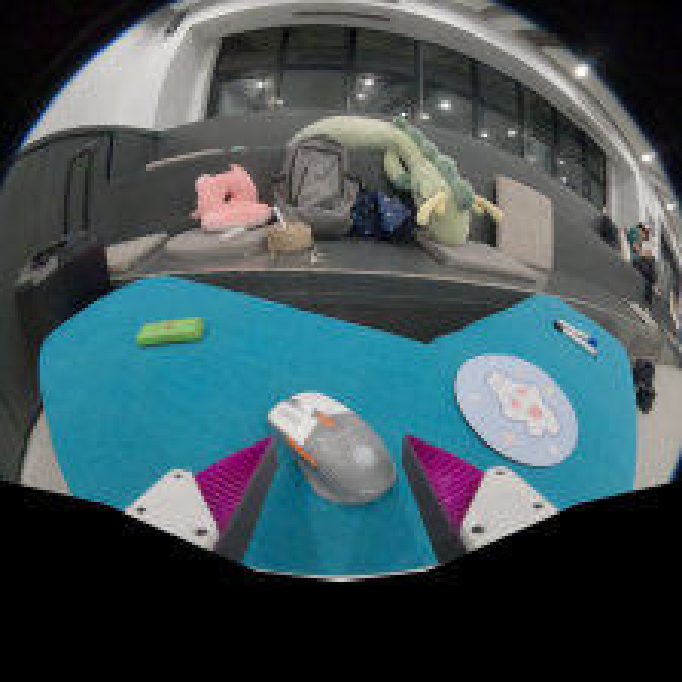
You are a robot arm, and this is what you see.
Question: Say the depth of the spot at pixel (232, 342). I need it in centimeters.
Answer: 35.3cm.

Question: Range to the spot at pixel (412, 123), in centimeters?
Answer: 125.7cm.

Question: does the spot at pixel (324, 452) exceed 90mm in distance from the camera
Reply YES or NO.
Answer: YES.

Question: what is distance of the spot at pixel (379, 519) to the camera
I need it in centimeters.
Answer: 16.8cm.

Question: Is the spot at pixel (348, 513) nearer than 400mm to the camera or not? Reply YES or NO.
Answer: YES.

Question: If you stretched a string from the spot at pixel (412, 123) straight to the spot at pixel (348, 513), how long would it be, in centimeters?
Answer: 195.4cm.

